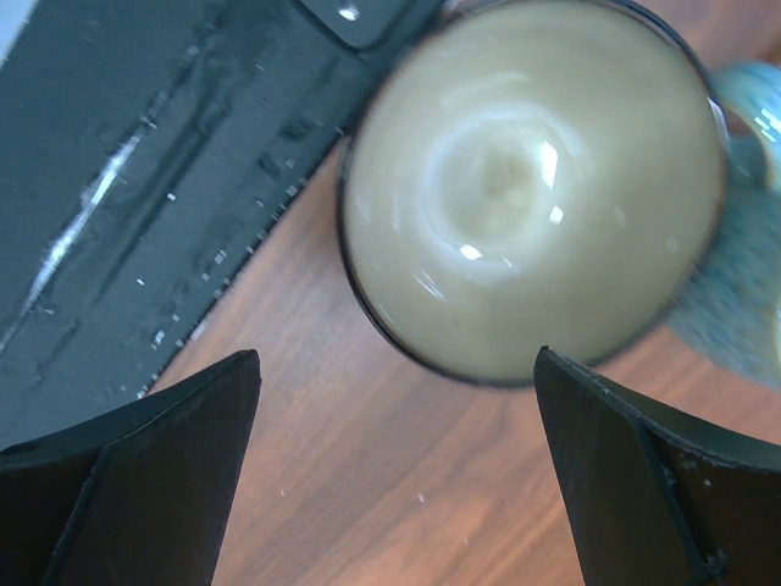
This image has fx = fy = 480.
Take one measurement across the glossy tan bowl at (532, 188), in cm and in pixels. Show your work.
True size ≈ 12.9 cm
Edge pixels: (339, 193), (724, 193)
Size in the image = 724 - 339 = 385 px
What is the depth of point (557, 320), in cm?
19.0
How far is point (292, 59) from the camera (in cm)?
18.3
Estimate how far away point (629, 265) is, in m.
0.18
